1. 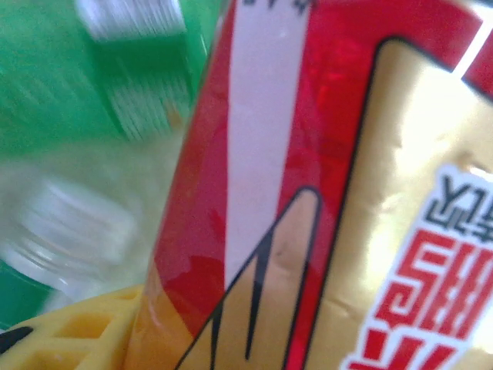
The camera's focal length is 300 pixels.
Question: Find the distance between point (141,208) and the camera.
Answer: 15.4 centimetres

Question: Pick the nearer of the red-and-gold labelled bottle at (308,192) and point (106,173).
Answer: the red-and-gold labelled bottle at (308,192)

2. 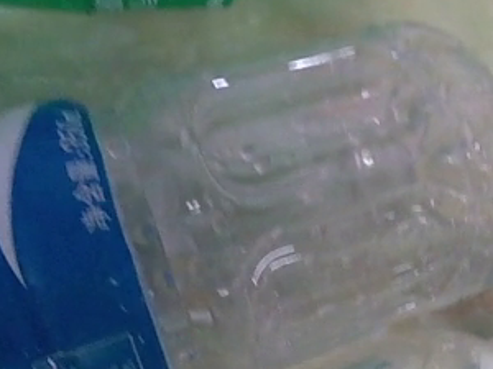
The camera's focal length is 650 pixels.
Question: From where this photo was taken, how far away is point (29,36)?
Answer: 16.5 centimetres

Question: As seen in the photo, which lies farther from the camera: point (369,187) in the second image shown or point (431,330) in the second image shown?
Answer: point (431,330) in the second image shown

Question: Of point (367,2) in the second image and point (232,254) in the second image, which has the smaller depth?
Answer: point (232,254) in the second image

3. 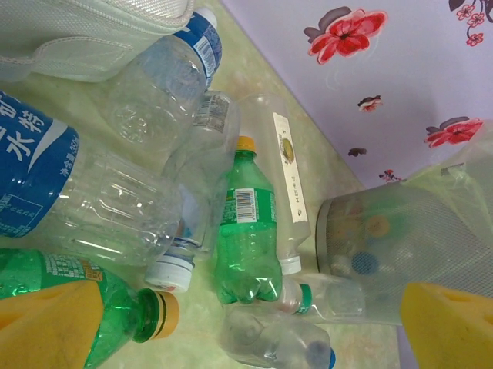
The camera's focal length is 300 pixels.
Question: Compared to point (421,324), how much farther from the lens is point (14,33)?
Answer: 6.5 centimetres

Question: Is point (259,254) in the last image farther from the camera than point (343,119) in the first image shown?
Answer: yes

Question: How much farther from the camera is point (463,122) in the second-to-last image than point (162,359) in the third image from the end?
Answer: 5.7 centimetres

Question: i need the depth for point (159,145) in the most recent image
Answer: 24.4 centimetres

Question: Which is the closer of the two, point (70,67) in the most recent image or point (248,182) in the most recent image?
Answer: point (70,67) in the most recent image

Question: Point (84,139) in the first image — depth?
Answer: 14.9 centimetres

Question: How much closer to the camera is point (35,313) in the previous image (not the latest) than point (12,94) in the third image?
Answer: 9.1 centimetres

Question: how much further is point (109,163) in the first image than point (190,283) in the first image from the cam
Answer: 9.5 centimetres

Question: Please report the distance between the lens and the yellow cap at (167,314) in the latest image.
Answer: 19.3 centimetres

